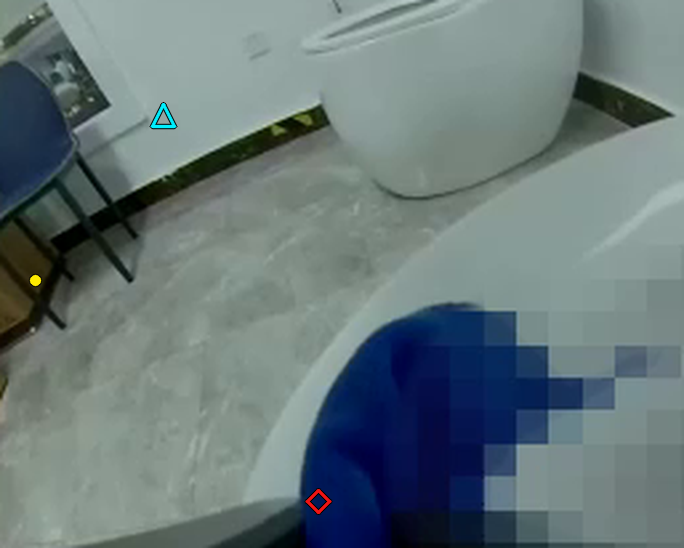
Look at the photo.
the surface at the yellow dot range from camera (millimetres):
1390
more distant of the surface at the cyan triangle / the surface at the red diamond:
surface at the cyan triangle
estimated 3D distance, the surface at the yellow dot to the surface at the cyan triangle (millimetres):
836
